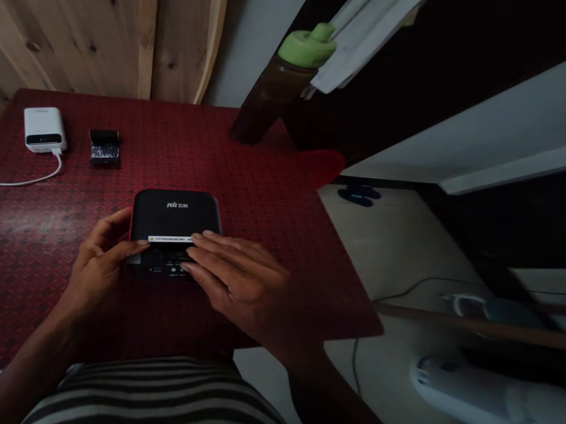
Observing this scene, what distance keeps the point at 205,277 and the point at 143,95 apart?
0.69 meters

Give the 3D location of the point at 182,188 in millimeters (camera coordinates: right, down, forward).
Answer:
(-182, -65, 353)

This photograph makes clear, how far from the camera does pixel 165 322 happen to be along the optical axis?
23.6cm

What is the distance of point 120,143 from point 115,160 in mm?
79

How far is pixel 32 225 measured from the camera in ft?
0.52

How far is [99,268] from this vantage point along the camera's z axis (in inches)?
4.76

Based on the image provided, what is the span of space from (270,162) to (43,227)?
52.3cm

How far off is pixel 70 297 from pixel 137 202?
15.3 cm

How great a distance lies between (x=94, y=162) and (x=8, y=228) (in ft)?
0.73

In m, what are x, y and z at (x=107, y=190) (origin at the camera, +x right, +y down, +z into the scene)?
(-0.295, -0.054, 0.255)

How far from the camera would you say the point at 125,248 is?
0.489 ft

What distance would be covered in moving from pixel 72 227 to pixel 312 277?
44.6 cm

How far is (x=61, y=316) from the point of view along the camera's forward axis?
0.332 ft

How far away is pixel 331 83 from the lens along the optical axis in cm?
74.2

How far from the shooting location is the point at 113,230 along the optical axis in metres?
0.18

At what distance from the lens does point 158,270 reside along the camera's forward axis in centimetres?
18.0

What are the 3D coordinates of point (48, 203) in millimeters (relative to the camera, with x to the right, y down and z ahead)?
(-364, -18, 181)

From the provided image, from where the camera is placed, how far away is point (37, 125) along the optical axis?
0.622 feet
